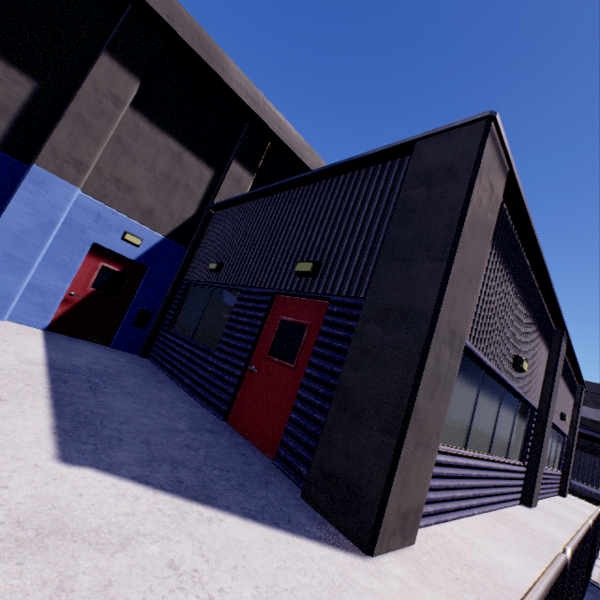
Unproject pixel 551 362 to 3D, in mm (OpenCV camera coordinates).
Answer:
(7257, 1797, 8648)

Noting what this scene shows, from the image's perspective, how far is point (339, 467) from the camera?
3.25 metres

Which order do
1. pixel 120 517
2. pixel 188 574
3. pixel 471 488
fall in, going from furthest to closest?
pixel 471 488 → pixel 120 517 → pixel 188 574

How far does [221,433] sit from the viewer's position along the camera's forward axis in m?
4.70

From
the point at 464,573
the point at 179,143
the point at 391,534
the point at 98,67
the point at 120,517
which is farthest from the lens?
the point at 179,143

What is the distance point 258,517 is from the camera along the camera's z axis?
2.75 metres

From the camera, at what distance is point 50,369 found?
4676 mm

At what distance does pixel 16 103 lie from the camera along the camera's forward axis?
22.8 feet

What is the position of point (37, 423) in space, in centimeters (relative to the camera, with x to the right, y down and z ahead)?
(-259, 121, 296)

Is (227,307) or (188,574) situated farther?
(227,307)

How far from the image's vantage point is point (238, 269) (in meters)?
7.09

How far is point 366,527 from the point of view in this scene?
2838mm

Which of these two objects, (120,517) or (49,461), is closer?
(120,517)

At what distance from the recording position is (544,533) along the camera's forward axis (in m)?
5.89

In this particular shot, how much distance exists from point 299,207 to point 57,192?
19.3 feet

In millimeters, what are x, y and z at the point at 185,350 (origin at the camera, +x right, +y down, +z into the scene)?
(-2813, 1228, 7348)

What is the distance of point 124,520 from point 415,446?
8.67ft

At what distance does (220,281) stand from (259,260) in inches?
57.2

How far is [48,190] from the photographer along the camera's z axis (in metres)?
7.07

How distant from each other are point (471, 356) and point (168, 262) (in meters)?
8.32

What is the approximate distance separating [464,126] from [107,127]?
8.33 metres

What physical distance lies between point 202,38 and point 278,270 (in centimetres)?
774

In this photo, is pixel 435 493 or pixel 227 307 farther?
pixel 227 307
